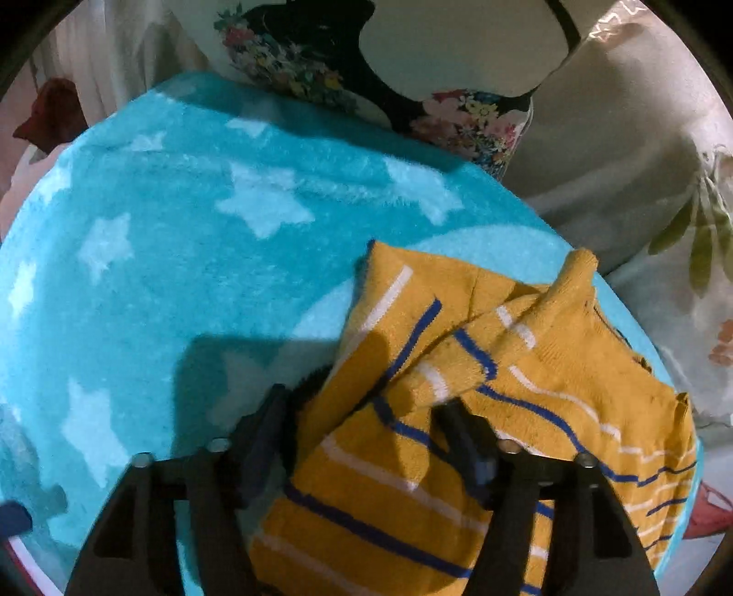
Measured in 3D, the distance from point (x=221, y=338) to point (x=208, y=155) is 5.3 inches.
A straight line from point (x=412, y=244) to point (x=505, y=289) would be 2.3 inches long.
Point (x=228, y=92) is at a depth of 7.2 inches.
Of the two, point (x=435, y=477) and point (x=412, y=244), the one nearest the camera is point (x=435, y=477).
